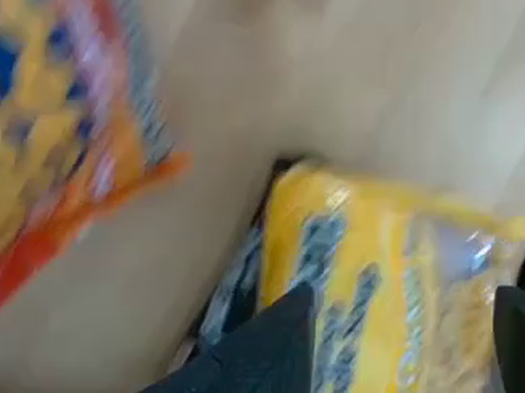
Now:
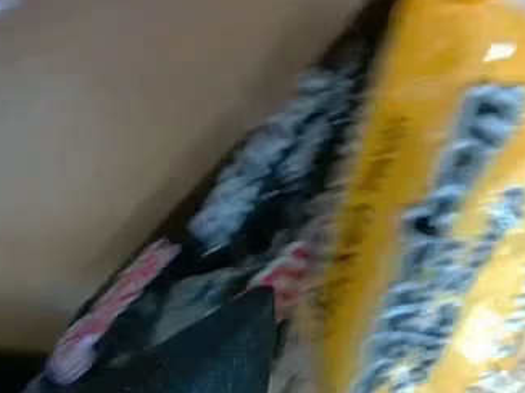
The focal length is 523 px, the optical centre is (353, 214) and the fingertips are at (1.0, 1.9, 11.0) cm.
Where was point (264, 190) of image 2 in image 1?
[233, 299]
